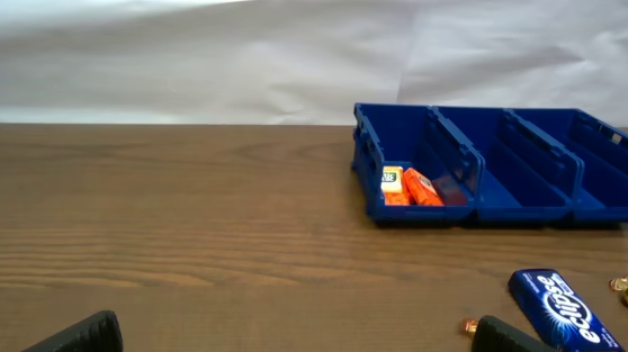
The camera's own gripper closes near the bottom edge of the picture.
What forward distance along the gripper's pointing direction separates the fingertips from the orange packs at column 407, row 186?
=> About 306 millimetres
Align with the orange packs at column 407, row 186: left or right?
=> Right
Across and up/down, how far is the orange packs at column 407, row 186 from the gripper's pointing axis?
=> 111 millimetres to the right and 90 millimetres down
